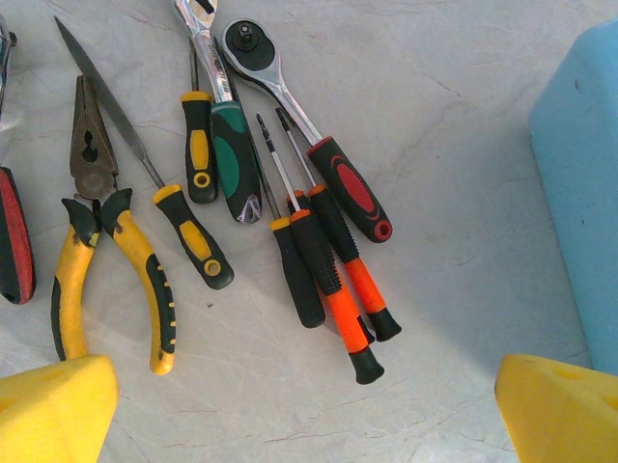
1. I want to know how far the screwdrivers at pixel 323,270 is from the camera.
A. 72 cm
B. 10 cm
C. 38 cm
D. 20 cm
D. 20 cm
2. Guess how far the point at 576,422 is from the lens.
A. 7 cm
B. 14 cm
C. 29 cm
A. 7 cm
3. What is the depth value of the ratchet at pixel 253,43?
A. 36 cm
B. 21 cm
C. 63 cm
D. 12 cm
B. 21 cm
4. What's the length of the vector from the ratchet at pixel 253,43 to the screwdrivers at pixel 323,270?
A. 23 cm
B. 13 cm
B. 13 cm
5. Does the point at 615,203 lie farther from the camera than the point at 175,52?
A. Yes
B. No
B. No
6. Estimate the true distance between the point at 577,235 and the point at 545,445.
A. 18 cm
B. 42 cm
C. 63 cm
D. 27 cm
A. 18 cm
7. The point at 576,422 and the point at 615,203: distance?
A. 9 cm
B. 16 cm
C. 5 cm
B. 16 cm
